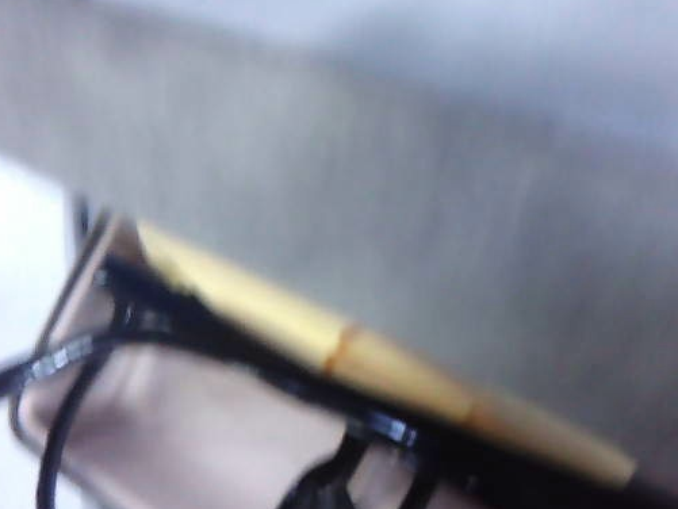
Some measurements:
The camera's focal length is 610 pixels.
Input: What distance separates the point at (486, 85) from the camera? Measure in centimeters.
Output: 12.3 centimetres
Input: Say which is nearer to the lens: the point at (180, 486) or the point at (597, 53).
Output: the point at (597, 53)
Input: How far is the point at (248, 483) from where the picture was taken? Measure in centimeters.
Output: 13.0 centimetres
Input: what is distance of the point at (37, 431) to the camera
Measure in centimeters.
Output: 13.8 centimetres
Input: Please report the distance between the lens and the point at (176, 336). Measure in centimeters.
Output: 12.0 centimetres
Input: What's the depth of the point at (291, 33) in this frame? Measure in centimeters.
Output: 14.7 centimetres
Input: Between the point at (180, 486) and the point at (176, 336), what's the distance? Measure in centimeters.
Output: 3.8 centimetres
